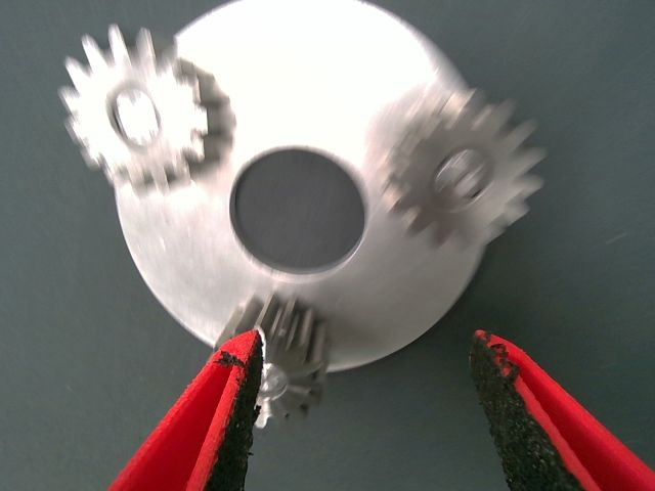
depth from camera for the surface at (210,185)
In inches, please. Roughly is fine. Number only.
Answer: 6
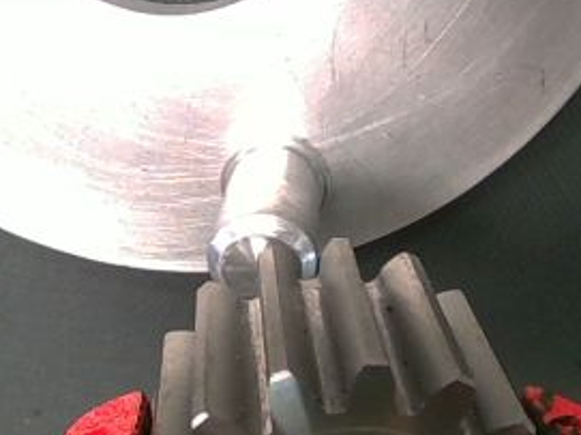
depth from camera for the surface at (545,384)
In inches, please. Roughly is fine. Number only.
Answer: 6
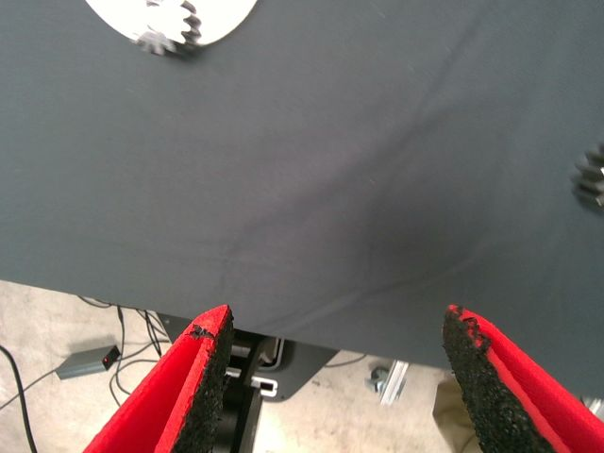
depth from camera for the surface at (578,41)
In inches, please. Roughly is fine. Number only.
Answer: 10
